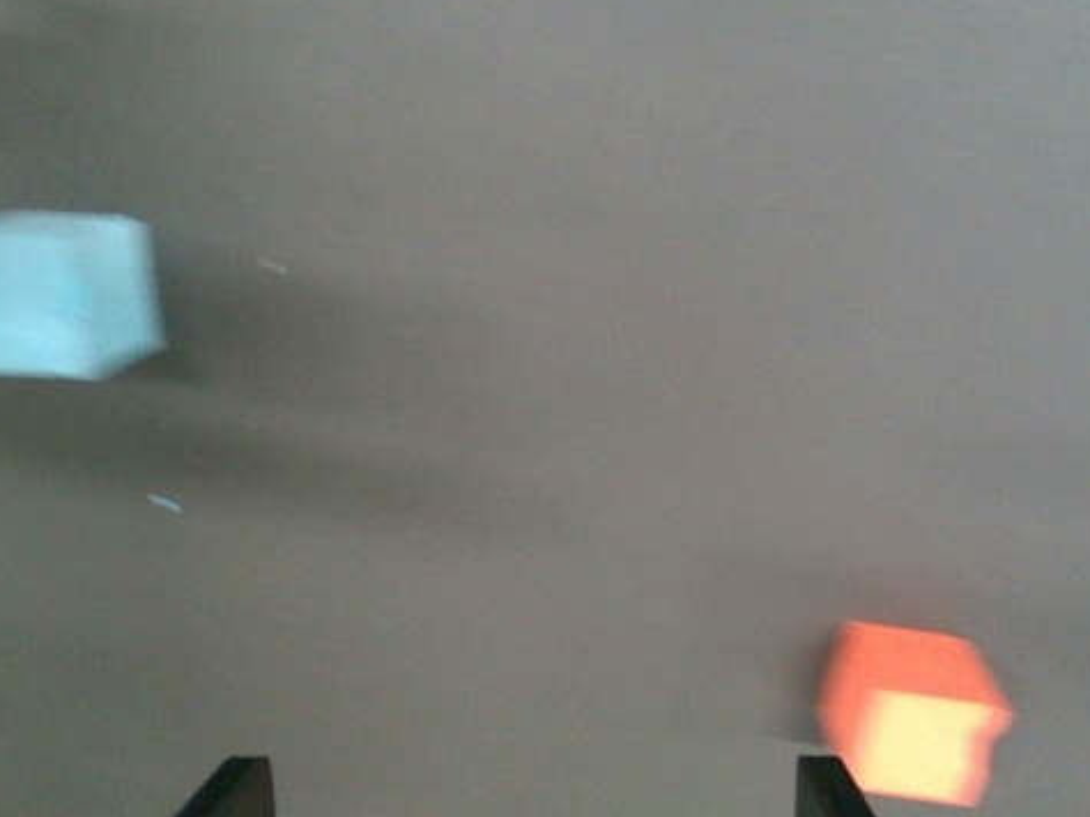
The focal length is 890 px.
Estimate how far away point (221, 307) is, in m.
0.438
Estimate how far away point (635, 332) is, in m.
0.429
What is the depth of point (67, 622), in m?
0.516
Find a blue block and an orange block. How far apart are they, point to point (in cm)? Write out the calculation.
Blue block: pixel (47, 295), depth ≈ 38.1 cm
Orange block: pixel (916, 709), depth ≈ 43.2 cm
Difference in the image plane ≈ 43.9 cm
Depth difference = 43.2 − 38.1 = 5.1 cm
Total distance = √(difference in the image plane² + depth difference²) = √(43.9² + 5.1²) = 44.2 cm
